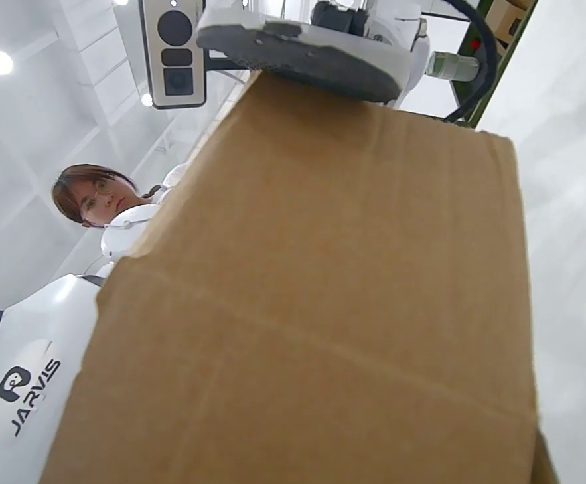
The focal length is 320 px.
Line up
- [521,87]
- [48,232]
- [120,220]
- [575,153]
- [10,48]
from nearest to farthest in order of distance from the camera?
[575,153] → [521,87] → [120,220] → [10,48] → [48,232]

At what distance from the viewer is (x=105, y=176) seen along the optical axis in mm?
774

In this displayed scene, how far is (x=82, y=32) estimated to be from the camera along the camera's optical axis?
3.28m

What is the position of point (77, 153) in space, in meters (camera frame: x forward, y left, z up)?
(3.819, 2.764, 1.104)

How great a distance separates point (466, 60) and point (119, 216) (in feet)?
3.19

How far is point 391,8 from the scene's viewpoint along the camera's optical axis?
8.07 inches

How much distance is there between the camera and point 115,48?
3696 mm

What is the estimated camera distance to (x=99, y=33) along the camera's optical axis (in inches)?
136.07

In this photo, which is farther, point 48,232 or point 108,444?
point 48,232

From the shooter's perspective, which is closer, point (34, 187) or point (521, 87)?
point (521, 87)

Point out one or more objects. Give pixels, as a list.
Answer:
- carton [299, 321]

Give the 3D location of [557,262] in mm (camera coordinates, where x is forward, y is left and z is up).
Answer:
(300, -256, -22)

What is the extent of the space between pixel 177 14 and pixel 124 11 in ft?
16.02

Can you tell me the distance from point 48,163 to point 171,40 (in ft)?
15.08

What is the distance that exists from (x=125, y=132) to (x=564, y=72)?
497.4cm

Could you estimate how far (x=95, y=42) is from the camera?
3457 mm

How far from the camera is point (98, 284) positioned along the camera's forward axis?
427 mm

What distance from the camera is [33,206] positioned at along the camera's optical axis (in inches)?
140.48
